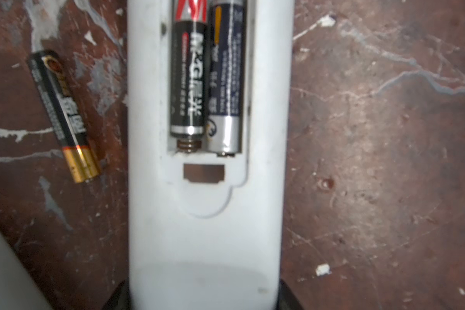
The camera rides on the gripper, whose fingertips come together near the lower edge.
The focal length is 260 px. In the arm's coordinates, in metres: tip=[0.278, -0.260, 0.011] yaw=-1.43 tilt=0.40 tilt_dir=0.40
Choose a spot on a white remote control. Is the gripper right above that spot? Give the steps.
White remote control: at (207, 237)
Going straight down, the gripper lands at: (201, 297)
Error right in the picture ≈ 0.004 m
Error up in the picture ≈ 0.028 m
Picture right, in the arm's axes = (cos(yaw), sin(yaw)) = (cos(-1.43), sin(-1.43)) = (0.140, -0.990)
Picture up, in the arm's axes = (-sin(yaw), cos(yaw)) = (0.990, 0.140)
Move = error right × picture right + error up × picture up = 0.004 × (0.140, -0.990) + 0.028 × (0.990, 0.140) = (0.028, 0.000) m
Target = tip + move = (0.278, -0.260) + (0.028, 0.000) = (0.306, -0.260) m
Distance to move = √(0.028² + 0.000²) = 0.028 m
Lined up (within 0.02 m)? 0.028 ≥ 0.02, so no
